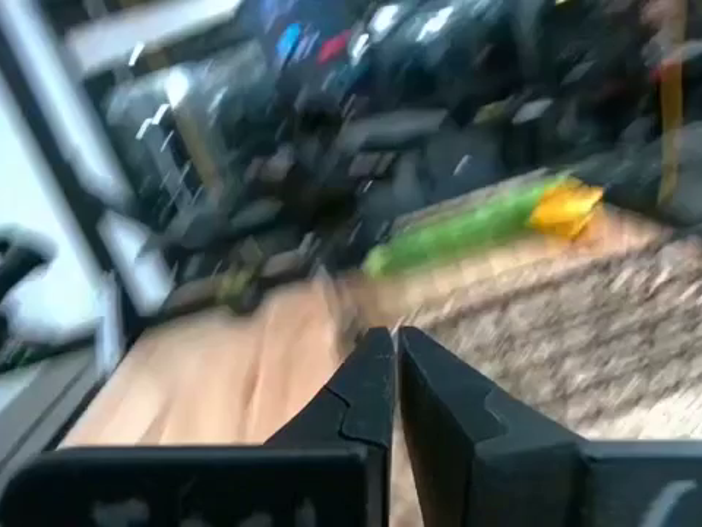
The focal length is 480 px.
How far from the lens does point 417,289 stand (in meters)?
0.603

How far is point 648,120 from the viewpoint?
271.7 centimetres

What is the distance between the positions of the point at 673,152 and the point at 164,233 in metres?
3.073

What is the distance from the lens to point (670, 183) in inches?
111.41

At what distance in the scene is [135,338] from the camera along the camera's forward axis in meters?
0.757

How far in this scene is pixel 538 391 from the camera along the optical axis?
0.359 metres

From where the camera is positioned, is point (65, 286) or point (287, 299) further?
point (65, 286)

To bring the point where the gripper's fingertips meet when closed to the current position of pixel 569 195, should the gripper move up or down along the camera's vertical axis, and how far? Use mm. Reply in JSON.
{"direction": "up", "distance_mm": 108}

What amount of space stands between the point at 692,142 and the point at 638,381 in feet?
11.893

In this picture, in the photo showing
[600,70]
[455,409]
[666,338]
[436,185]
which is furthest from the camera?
[436,185]

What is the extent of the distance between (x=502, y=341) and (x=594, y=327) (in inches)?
3.10

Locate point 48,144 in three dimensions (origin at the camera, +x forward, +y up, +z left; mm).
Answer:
(671, 169, 427)

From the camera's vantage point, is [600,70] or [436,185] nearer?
[600,70]

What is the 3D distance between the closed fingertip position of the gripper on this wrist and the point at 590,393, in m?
0.291

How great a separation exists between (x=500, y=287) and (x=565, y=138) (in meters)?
3.227

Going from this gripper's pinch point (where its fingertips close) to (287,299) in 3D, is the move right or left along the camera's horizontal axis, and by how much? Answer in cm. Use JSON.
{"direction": "left", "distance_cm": 10.6}

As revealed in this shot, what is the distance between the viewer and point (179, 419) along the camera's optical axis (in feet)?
1.601

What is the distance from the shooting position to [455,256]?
660mm

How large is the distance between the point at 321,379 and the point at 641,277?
1.084 ft

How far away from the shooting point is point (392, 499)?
30.3cm

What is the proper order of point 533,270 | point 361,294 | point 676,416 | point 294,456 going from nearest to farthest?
point 294,456 → point 676,416 → point 533,270 → point 361,294

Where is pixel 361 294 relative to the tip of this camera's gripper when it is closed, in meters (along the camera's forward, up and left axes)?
(0.534, -0.024, -0.004)

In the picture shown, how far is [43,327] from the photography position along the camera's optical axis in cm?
81.9

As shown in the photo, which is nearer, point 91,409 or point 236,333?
point 91,409

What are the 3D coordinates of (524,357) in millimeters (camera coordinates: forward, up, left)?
(402, -80, -147)

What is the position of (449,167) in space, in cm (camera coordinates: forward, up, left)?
(365.7, 73.7, -76.1)

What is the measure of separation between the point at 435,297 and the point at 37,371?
0.628 meters
